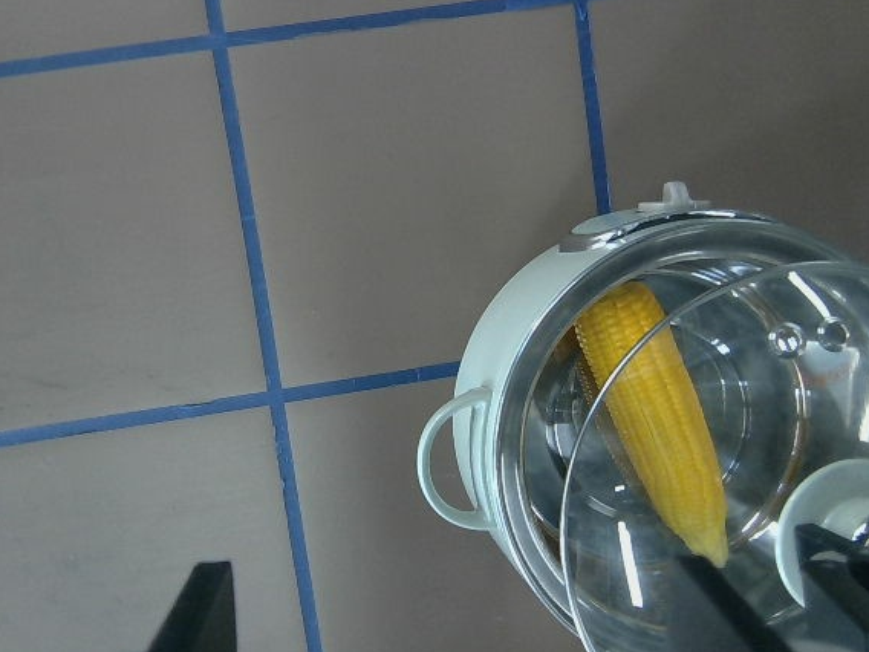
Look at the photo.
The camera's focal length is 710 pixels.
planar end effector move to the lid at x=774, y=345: right 227 mm, up 13 mm
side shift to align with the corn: right 135 mm
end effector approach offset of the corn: 236 mm
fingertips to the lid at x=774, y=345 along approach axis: 281 mm
